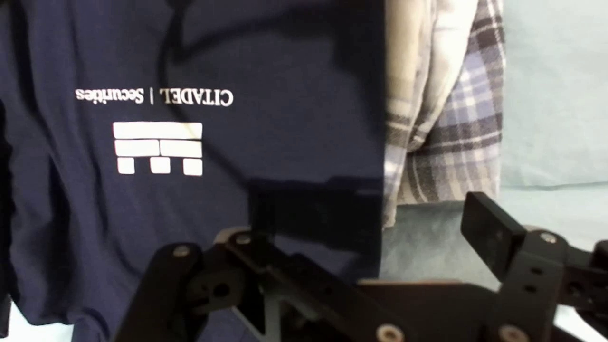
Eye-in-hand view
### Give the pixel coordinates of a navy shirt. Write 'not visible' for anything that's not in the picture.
x=284, y=119

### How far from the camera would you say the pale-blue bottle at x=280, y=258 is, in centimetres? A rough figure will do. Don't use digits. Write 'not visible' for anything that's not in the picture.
not visible

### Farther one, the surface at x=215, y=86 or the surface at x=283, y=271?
The surface at x=215, y=86.

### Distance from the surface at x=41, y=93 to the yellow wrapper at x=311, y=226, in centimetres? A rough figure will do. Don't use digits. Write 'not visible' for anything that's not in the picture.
not visible

